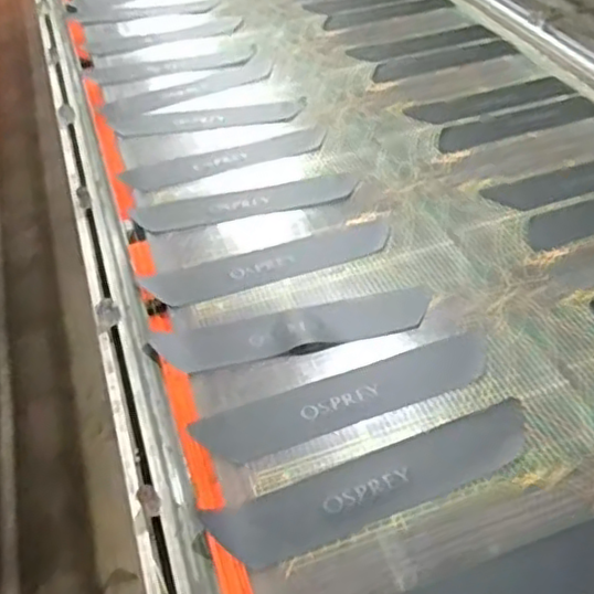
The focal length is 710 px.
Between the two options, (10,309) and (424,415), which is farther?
(10,309)

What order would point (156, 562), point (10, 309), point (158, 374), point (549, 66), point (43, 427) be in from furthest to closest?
point (10, 309), point (43, 427), point (549, 66), point (158, 374), point (156, 562)

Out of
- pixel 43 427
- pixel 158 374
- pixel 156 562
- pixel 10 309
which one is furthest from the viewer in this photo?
pixel 10 309

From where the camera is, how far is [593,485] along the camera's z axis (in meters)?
0.901

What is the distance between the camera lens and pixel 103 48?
217.4 cm

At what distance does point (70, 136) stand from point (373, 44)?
88.3cm

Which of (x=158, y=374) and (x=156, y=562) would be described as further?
(x=158, y=374)

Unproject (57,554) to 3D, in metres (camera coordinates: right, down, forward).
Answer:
(-0.590, 0.639, 1.765)

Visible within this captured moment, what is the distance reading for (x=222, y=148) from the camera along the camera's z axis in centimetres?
168.3

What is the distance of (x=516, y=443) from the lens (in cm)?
96.2

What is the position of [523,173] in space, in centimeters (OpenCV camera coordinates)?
(47.2, -25.6, 147.6)

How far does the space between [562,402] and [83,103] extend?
1.432m

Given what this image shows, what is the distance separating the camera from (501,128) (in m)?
1.653

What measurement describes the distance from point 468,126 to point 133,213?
0.772 metres

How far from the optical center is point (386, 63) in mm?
1955

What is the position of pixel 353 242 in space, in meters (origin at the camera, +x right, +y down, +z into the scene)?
(0.109, -0.103, 1.365)

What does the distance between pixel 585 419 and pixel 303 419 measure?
1.348 ft

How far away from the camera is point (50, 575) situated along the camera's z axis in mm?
1713

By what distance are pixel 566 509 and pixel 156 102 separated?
1.471 m

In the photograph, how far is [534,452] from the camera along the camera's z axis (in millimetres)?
949

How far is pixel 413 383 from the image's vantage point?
1.081 metres

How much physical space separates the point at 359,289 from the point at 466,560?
1.785 ft

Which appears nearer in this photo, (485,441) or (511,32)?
(485,441)
